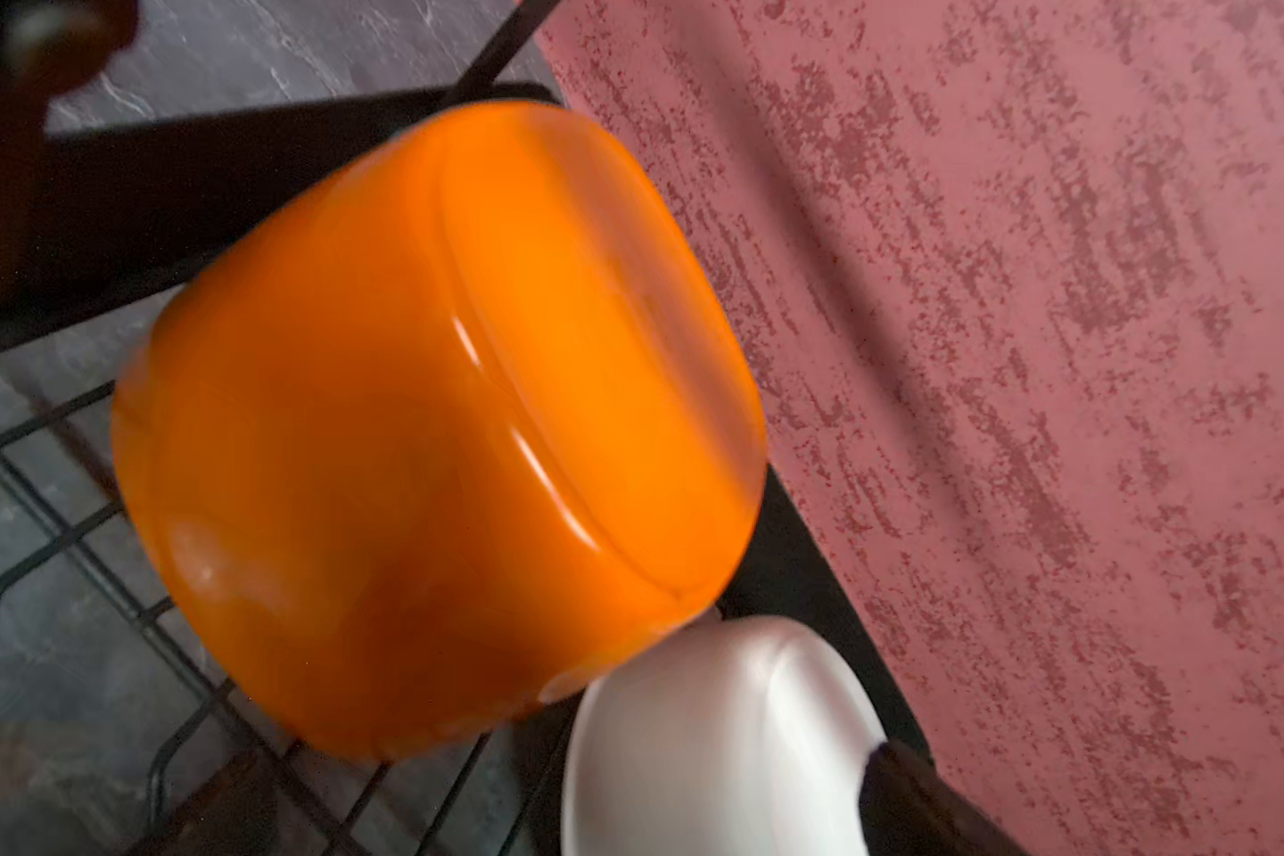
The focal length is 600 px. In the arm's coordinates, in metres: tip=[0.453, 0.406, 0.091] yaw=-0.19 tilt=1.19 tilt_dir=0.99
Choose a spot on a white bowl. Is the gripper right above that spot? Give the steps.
White bowl: pixel (717, 832)
Spot straight below the gripper: (334, 808)
Gap right in the image ~ 0.052 m
Gap up in the image ~ -0.005 m
Image right, in the arm's axes = (cos(yaw), sin(yaw)) = (cos(-0.19), sin(-0.19)) = (0.982, -0.189)
Image up, in the arm's axes = (-sin(yaw), cos(yaw)) = (0.189, 0.982)
Move = gap right * image right + gap up * image up = 0.052 * (0.982, -0.189) + (-0.005) * (0.189, 0.982) = (0.050, -0.015) m
Target = tip + move = (0.453, 0.406) + (0.050, -0.015) = (0.503, 0.391) m
Distance to move = sqrt(0.050**2 + (-0.015)**2) = 0.052 m
Lined up (within 0.02 m)? 0.052 >= 0.02, so no
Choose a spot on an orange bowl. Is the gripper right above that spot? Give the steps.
Orange bowl: pixel (436, 440)
Spot straight below the gripper: (334, 808)
Gap right in the image ~ -0.040 m (measured parallel to the ground, though from here the point appears right of the landing spot)
Gap up in the image ~ 0.034 m
Image right, in the arm's axes = (cos(yaw), sin(yaw)) = (cos(-0.19), sin(-0.19)) = (0.982, -0.189)
Image up, in the arm's axes = (-sin(yaw), cos(yaw)) = (0.189, 0.982)
Move = gap right * image right + gap up * image up = -0.040 * (0.982, -0.189) + 0.034 * (0.189, 0.982) = (-0.033, 0.041) m
Target = tip + move = (0.453, 0.406) + (-0.033, 0.041) = (0.420, 0.447) m
Distance to move = sqrt((-0.033)**2 + 0.041**2) = 0.053 m
Lined up (within 0.02 m)? 0.053 >= 0.02, so no
